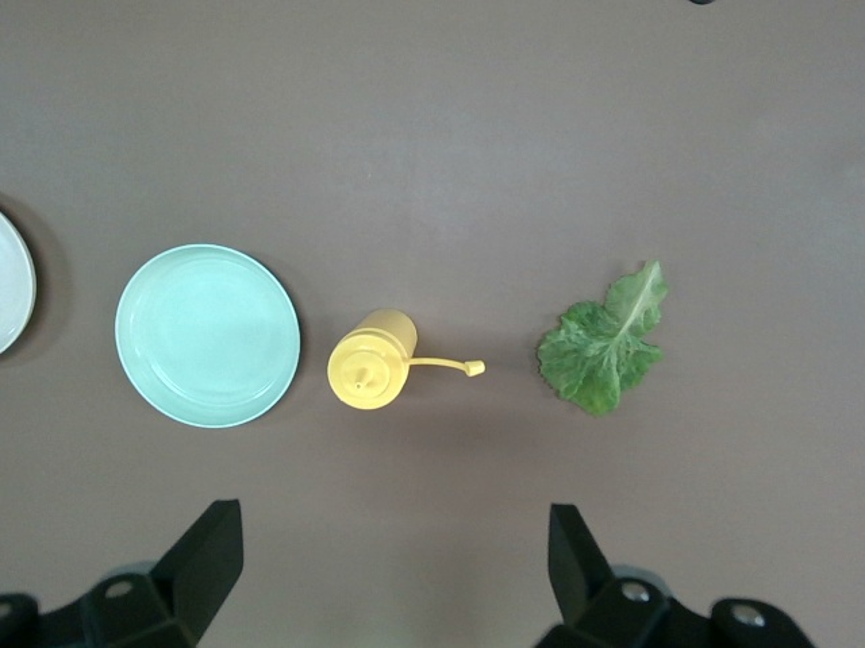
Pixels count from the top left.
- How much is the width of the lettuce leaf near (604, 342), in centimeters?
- 10.5 centimeters
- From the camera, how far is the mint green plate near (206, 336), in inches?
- 22.4 inches
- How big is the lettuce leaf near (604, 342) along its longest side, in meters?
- 0.164 meters
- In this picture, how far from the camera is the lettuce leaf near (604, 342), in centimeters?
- 55.1 centimeters
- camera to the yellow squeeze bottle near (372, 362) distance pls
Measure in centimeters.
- 40.0 centimeters
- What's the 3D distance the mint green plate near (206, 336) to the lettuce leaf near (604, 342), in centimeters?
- 42.9 centimeters
